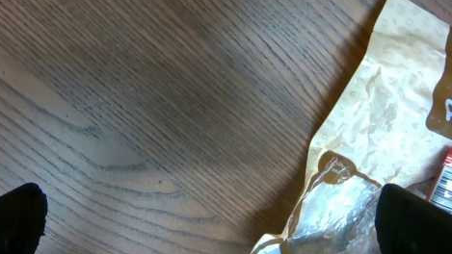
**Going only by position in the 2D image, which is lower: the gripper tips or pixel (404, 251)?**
Pixel (404, 251)

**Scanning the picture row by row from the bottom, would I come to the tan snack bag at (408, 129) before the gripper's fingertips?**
No

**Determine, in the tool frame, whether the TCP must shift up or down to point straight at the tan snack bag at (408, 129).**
Down

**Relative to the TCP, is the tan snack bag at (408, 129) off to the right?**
Yes

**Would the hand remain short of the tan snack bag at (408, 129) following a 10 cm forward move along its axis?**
No

